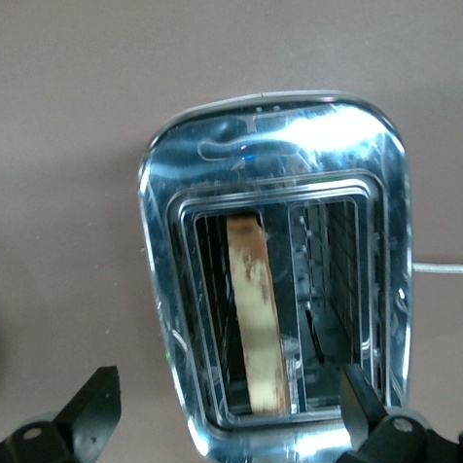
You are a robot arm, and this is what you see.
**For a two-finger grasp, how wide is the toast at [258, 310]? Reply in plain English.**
Looks like 2.2 cm.

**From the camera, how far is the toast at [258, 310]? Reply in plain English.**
Estimated at 21.7 cm.

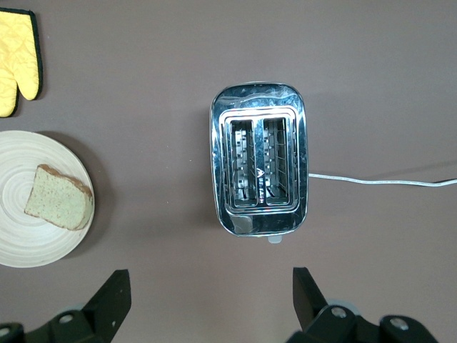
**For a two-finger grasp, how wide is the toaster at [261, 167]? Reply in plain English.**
Looks like 15.5 cm.

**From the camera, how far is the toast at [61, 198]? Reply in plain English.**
Estimated at 59.1 cm.

